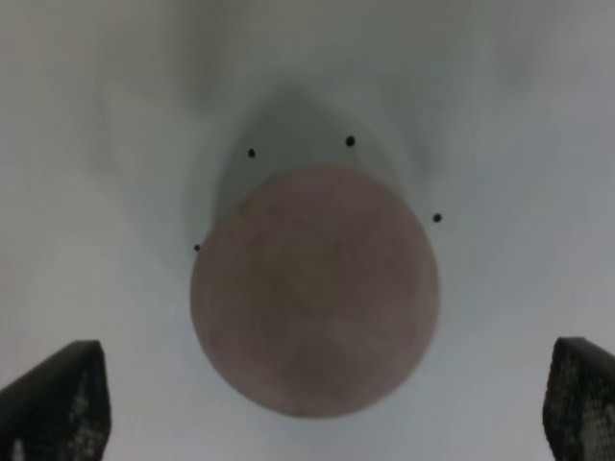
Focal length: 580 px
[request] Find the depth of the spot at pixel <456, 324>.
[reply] That's 18 centimeters.
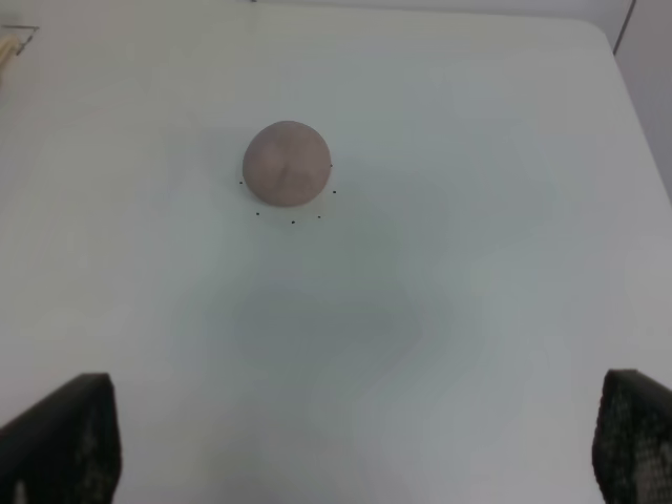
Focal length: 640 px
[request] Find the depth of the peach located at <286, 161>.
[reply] That's 46 centimeters.
